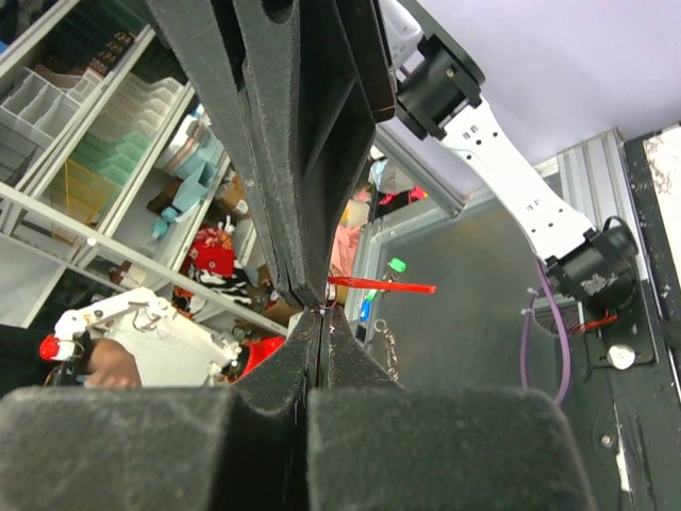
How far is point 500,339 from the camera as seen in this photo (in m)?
0.64

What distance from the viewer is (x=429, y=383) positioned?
695 millimetres

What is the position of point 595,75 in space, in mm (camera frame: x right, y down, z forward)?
(367, -267, 602)

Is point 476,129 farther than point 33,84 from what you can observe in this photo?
No

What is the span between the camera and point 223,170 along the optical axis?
220.0cm

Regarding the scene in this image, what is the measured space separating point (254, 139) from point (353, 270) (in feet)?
2.98

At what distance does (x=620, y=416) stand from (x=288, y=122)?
21.29 inches

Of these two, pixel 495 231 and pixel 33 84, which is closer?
pixel 495 231

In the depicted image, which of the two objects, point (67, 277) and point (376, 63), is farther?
point (67, 277)

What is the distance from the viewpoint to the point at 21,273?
198.1 cm

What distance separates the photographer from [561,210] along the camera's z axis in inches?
18.12

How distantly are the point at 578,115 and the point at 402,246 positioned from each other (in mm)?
415

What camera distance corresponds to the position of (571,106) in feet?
2.15

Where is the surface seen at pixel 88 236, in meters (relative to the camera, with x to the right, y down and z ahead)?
(-1.006, -0.083, 1.637)

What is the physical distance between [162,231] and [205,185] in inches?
13.97

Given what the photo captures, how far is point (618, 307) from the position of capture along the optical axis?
0.52 meters

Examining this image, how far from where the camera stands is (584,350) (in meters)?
0.54
